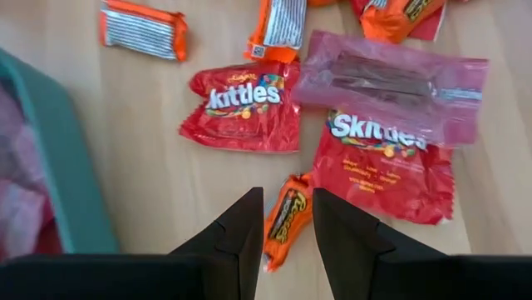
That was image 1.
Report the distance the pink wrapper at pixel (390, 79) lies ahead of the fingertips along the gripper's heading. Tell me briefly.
0.083 m from the fingertips.
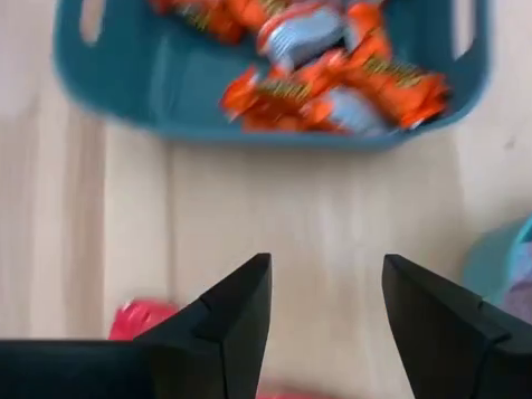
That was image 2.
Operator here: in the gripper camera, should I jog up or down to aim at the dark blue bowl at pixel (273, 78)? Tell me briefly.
Nudge it up.
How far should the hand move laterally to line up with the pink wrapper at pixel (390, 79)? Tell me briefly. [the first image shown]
Roughly 0.069 m right for the pink wrapper at pixel (390, 79).
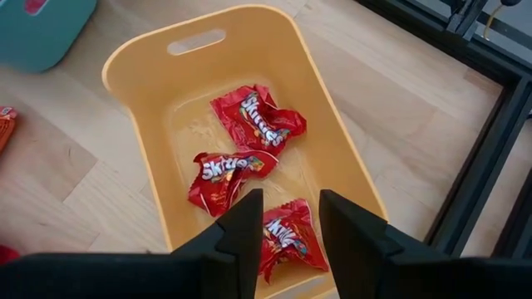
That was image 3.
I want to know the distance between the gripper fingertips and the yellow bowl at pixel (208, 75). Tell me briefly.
0.178 m, roughly.
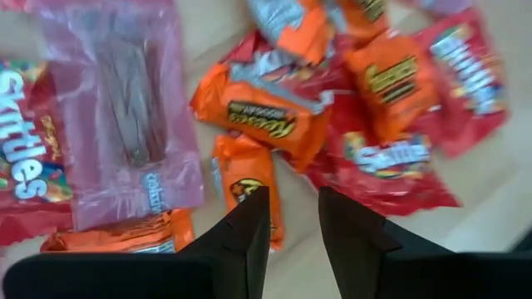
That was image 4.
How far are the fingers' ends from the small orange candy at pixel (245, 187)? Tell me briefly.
The fingertips are 0.034 m from the small orange candy at pixel (245, 187).
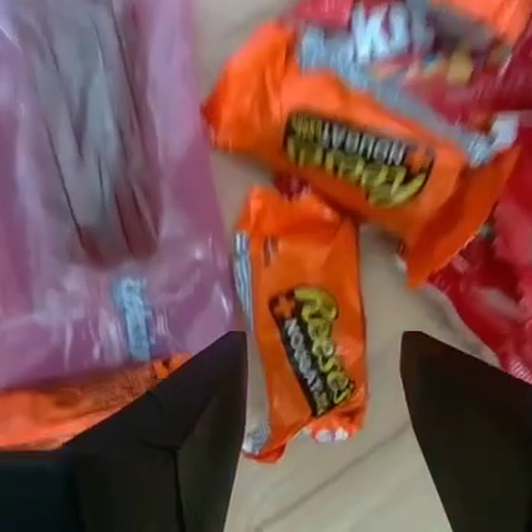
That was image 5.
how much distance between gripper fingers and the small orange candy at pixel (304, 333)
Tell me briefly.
I estimate 0.008 m.
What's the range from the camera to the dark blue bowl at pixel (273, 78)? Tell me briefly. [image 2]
0.207 m, roughly.
